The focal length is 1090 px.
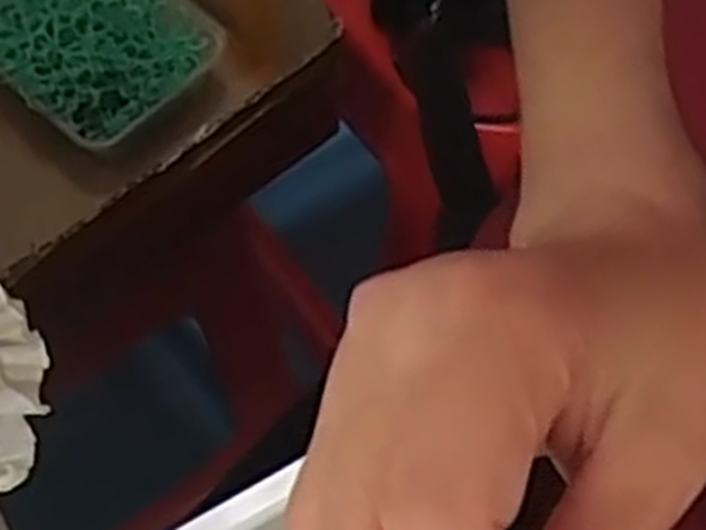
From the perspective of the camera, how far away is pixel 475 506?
0.569 ft

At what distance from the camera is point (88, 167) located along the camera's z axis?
641mm

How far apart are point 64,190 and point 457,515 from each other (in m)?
0.508

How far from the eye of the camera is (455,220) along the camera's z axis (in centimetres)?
69.4

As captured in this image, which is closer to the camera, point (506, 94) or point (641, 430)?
point (641, 430)

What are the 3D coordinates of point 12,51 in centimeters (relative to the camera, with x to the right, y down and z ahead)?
(-20.3, -12.8, 63.3)

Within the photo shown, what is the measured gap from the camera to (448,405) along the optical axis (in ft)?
0.594

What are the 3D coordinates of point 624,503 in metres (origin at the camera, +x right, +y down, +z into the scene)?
(0.046, 0.042, 0.200)

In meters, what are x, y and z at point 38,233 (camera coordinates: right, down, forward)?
(-0.189, -0.019, 0.635)

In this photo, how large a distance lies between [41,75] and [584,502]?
50.3 centimetres

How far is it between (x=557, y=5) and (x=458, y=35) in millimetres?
373

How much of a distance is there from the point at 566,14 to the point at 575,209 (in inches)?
2.75

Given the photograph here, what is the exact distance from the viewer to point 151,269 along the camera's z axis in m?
0.604

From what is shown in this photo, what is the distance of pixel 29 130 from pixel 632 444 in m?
0.505

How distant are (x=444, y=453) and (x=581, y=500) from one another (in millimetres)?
36

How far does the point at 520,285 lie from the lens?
0.636 ft

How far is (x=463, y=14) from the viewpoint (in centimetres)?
66.7

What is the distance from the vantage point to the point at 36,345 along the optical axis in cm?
28.0

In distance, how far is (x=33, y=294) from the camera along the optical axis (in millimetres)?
521
